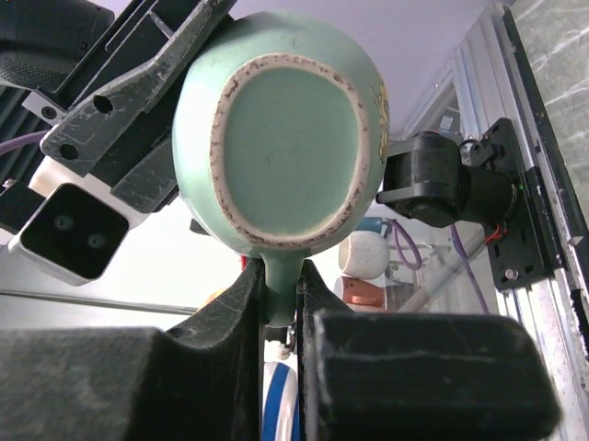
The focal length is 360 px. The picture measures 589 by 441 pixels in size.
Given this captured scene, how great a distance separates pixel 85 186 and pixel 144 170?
4.7 centimetres

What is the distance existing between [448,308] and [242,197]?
0.52 meters

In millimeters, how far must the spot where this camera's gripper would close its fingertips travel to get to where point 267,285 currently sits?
27

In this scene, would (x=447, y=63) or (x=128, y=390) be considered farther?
(x=447, y=63)

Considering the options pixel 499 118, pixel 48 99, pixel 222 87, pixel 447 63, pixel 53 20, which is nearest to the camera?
pixel 222 87

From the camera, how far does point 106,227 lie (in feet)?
0.65

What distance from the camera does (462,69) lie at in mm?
544

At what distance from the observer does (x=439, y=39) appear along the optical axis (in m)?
0.56

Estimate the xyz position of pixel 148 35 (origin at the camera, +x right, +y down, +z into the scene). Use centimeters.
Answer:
(-6.4, -7.7, 15.1)

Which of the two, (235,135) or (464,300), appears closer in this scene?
(235,135)

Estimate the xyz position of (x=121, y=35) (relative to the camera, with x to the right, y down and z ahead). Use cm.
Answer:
(-8.0, -8.1, 15.9)

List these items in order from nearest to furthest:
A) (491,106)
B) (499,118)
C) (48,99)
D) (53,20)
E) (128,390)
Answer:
1. (128,390)
2. (48,99)
3. (53,20)
4. (499,118)
5. (491,106)

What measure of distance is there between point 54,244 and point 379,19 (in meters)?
0.53

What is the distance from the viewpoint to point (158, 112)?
163 millimetres

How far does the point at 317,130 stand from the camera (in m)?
0.11

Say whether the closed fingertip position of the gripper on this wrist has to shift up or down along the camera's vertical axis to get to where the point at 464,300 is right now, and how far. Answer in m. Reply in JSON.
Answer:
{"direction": "down", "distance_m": 0.100}

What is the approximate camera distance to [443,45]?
566mm

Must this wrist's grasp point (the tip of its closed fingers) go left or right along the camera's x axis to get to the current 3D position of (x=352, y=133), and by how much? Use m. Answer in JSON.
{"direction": "right", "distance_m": 0.018}

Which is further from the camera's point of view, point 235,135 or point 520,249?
point 520,249

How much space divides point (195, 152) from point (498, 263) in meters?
0.39

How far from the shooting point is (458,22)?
20.93 inches

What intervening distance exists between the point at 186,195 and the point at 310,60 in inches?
2.30

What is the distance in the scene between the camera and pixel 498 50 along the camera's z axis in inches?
18.48

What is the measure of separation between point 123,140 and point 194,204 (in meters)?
0.08

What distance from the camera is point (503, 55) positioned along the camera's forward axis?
0.46m

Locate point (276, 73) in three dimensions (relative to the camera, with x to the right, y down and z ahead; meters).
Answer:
(-0.007, -0.041, 0.101)

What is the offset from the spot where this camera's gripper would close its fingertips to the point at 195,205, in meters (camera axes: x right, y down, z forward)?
(-0.032, -0.021, -0.031)
